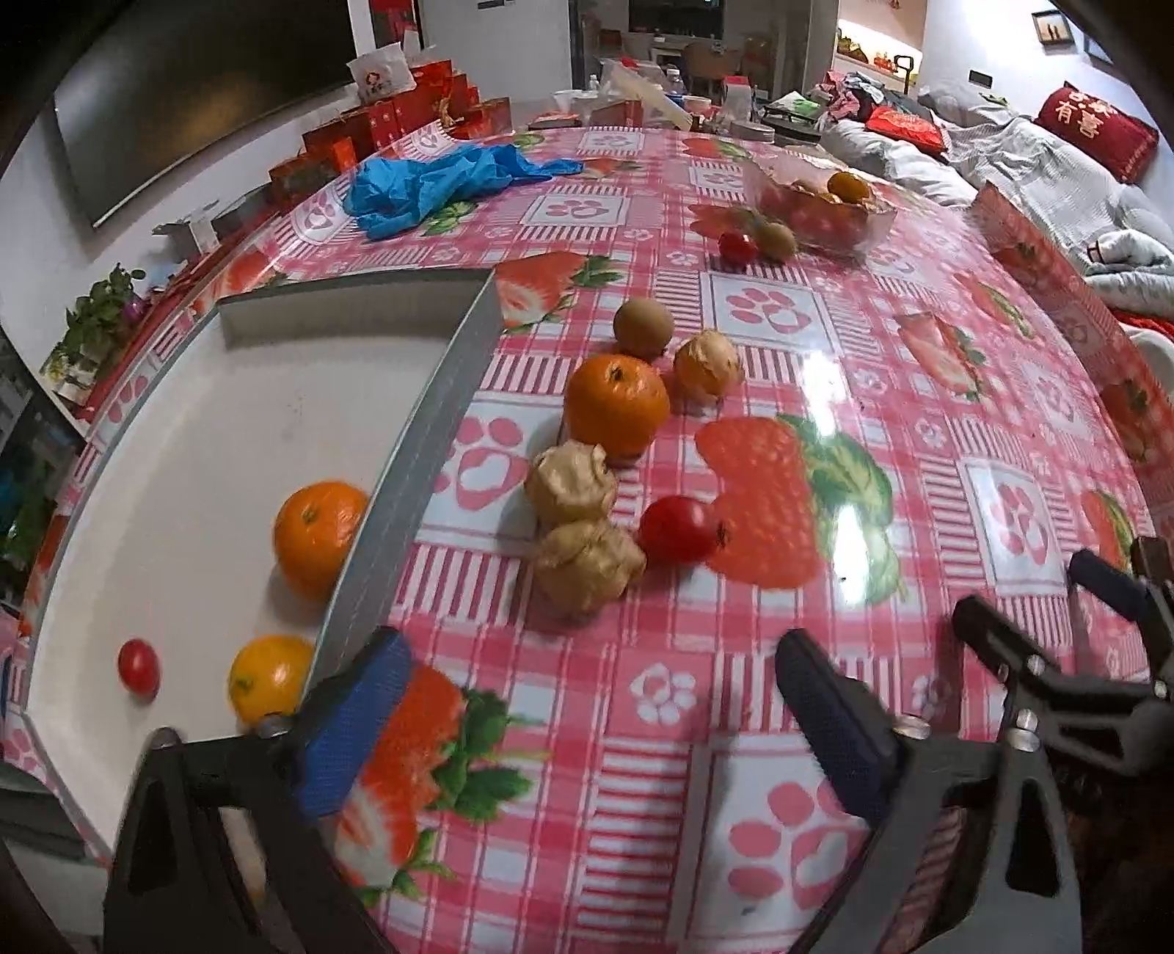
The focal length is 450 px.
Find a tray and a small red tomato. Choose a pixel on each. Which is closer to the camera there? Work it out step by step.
Tray: at (352, 379), depth ~ 19.2 cm
Small red tomato: at (679, 528), depth ~ 13.1 cm
Depths: 13.1 < 19.2
Closer: small red tomato
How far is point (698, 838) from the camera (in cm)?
10.0
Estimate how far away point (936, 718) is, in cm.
10.9
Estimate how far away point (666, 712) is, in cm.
12.0
